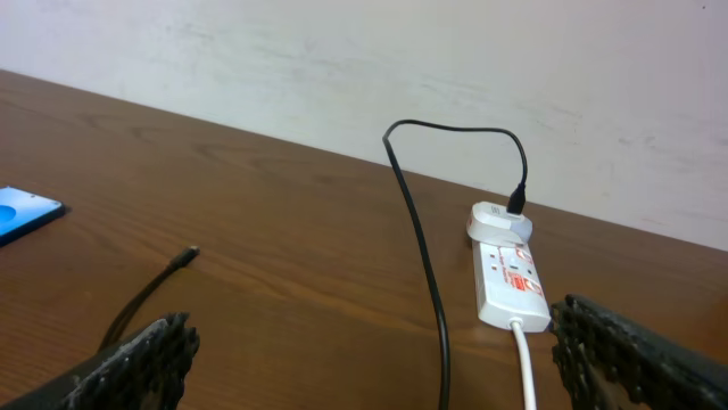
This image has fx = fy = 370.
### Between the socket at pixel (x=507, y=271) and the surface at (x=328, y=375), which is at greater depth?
socket at pixel (x=507, y=271)

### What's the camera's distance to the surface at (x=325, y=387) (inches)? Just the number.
10.3

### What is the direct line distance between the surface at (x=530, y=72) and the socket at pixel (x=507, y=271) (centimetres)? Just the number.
31.5

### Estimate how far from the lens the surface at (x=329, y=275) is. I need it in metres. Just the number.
0.366

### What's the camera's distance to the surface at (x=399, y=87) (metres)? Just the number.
0.566

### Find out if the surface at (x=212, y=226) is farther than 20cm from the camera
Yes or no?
Yes

